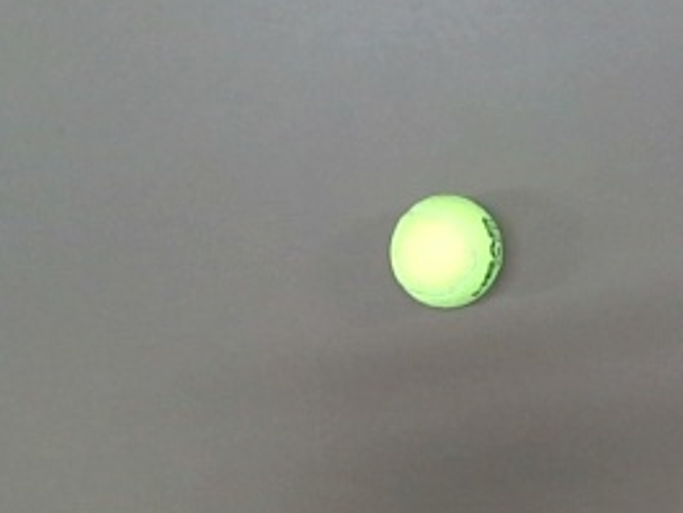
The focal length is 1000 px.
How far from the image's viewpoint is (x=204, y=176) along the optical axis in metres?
0.62

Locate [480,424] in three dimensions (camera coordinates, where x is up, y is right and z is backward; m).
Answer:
(-0.102, 0.086, -0.615)

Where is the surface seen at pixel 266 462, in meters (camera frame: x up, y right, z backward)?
(-0.127, -0.044, -0.644)

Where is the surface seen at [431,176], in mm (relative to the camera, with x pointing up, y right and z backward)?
(47, 54, -589)

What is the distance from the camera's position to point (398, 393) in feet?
2.04

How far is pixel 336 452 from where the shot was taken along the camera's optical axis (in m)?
0.64

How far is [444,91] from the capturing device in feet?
1.91

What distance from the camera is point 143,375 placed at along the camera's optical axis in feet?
2.12

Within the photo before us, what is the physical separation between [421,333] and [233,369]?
4.64 inches

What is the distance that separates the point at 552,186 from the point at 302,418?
0.689 feet

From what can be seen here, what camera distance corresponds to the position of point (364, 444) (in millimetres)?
631

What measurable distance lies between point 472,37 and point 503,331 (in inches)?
6.95

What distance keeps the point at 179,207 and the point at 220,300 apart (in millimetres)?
61

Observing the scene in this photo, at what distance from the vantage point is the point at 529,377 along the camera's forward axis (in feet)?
1.98

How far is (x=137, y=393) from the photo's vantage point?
0.65 metres

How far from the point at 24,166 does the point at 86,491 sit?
0.673ft

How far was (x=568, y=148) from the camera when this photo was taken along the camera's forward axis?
1.879ft
